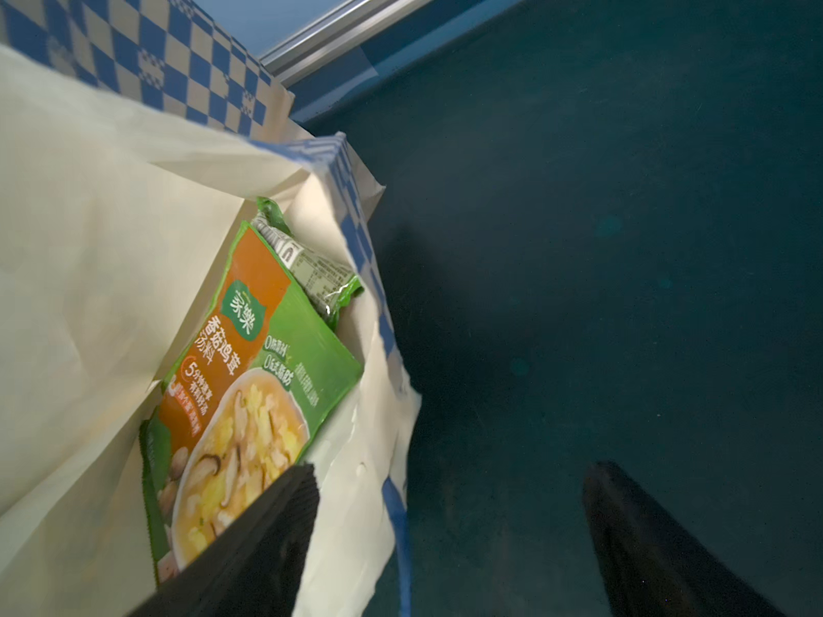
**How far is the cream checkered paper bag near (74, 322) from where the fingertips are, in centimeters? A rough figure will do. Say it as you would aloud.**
twenty-two centimetres

